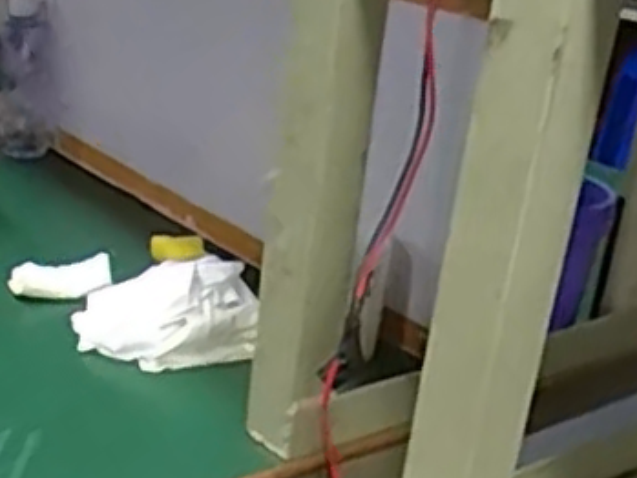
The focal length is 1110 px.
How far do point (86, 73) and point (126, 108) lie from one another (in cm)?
7.0

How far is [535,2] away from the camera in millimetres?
512

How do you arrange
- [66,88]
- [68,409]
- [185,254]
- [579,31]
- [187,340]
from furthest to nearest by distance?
[66,88] > [185,254] > [187,340] > [68,409] > [579,31]

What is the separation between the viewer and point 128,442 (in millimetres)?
762

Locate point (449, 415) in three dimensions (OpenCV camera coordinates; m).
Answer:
(0.067, 0.091, 0.582)

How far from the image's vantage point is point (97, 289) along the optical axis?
933mm

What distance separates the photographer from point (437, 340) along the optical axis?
57.6 centimetres

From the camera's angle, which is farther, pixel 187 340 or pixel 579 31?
pixel 187 340

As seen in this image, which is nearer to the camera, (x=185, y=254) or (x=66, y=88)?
(x=185, y=254)

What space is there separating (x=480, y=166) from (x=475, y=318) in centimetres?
7.5

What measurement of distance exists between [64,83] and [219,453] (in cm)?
69.7

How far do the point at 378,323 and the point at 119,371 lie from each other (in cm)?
21.2

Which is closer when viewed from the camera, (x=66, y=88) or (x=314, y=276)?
(x=314, y=276)

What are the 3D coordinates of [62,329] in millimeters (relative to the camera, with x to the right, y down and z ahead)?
(-205, 73, 880)

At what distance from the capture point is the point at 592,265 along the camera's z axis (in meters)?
0.97

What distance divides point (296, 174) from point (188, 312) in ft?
0.68

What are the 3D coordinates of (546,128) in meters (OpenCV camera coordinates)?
(0.101, -0.049, 0.523)

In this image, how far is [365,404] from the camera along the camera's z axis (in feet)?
2.51

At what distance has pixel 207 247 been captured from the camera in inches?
39.59

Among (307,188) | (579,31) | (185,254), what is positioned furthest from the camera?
(185,254)

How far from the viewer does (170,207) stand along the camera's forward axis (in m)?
1.15

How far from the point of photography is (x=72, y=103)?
52.84 inches
